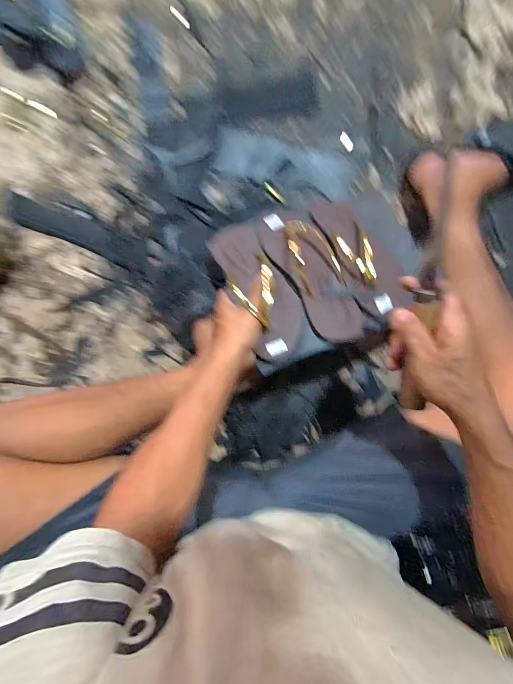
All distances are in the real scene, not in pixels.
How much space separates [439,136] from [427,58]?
15.7 centimetres

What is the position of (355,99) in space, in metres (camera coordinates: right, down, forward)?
(0.185, -0.454, 0.592)

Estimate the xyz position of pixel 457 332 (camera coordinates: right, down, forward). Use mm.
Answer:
(191, -9, 300)

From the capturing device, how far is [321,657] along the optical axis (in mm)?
178

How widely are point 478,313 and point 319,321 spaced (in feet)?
0.791

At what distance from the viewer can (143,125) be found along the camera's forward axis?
579 mm

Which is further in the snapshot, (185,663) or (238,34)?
(238,34)

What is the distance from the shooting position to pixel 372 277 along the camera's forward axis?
438 millimetres

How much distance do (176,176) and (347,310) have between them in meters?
0.401

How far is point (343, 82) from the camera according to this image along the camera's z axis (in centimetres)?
59.2

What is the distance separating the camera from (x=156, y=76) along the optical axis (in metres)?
0.578

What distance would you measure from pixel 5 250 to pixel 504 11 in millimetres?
1023

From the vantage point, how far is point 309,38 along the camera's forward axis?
0.582 meters

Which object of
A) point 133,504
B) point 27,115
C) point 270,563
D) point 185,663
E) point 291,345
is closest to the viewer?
point 185,663

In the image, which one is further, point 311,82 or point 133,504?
point 311,82

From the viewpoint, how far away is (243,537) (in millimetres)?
286

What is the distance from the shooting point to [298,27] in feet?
1.899

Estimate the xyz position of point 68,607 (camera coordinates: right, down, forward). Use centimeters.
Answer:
(-12.6, 17.8, 21.2)

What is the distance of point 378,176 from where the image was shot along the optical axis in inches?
23.57

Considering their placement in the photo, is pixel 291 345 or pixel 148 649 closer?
pixel 148 649

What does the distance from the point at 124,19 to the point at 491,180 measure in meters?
0.701

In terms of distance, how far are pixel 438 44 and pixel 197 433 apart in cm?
81.4

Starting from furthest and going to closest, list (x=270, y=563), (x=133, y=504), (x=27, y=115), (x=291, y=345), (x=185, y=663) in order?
1. (x=27, y=115)
2. (x=291, y=345)
3. (x=133, y=504)
4. (x=270, y=563)
5. (x=185, y=663)
